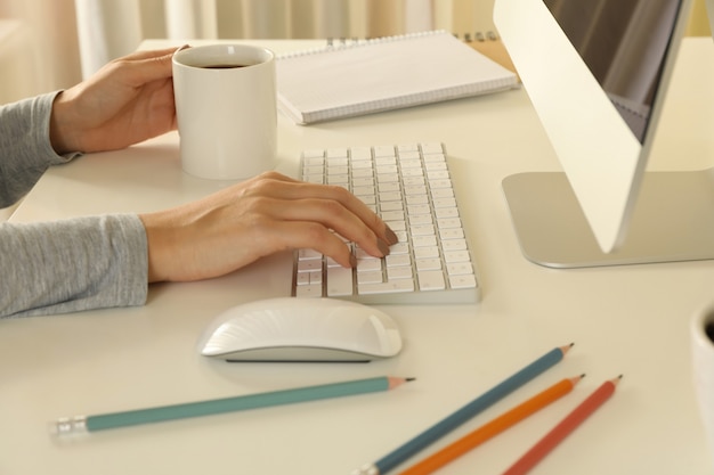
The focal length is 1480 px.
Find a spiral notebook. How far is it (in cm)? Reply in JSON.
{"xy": [383, 76], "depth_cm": 124.8}
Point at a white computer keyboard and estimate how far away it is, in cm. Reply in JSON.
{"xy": [406, 214], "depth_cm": 98.1}
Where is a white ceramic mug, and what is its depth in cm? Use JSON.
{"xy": [226, 111], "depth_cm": 103.5}
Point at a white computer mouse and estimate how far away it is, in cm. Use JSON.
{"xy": [301, 332], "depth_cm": 81.9}
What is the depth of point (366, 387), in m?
0.80
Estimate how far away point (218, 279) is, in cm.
91.8
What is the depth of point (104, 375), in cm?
82.0
